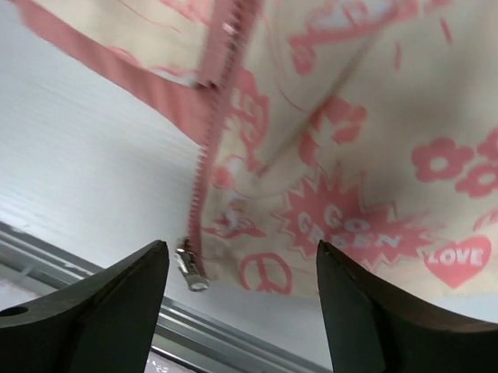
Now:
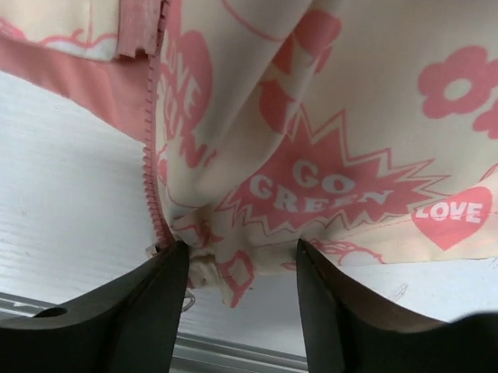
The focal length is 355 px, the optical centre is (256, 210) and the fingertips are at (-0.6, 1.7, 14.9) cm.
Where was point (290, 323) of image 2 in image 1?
[288, 324]
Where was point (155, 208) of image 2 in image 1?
[196, 206]
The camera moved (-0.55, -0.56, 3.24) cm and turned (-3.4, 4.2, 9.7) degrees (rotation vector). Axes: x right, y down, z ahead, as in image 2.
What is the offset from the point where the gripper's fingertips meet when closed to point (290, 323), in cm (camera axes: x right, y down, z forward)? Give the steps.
In image 1: (288, 324)
Lens distortion: small
Without the rotation = (288, 324) rotated by (3.4, -4.2, -9.7) degrees = (278, 296)
Disparity in y = 296 - 323 = -27 px
Pixels from centre = 296 - 210 = 86 px
Depth = (focal length * move down - pixels from centre * move ahead) / disparity = (355 * (-0.56) - 86 * 3.24) / (-27) = (-198.8 - 278.64) / (-27) = -477.44 / (-27) = 17.7 cm
Right of the camera = (x - centre x) * depth / focal length = (290 - 256) * 17.7 / 355 = 1.7 cm
Down from the camera = (y - centre y) * depth / focal length = (323 - 210) * 17.7 / 355 = 5.6 cm
Offset = (right, down, depth) - fingertips = (1.7, 5.6, 17.7) - (-0.6, 1.7, 14.9) = (2.3, 3.9, 2.8) cm
Between the fingers? no
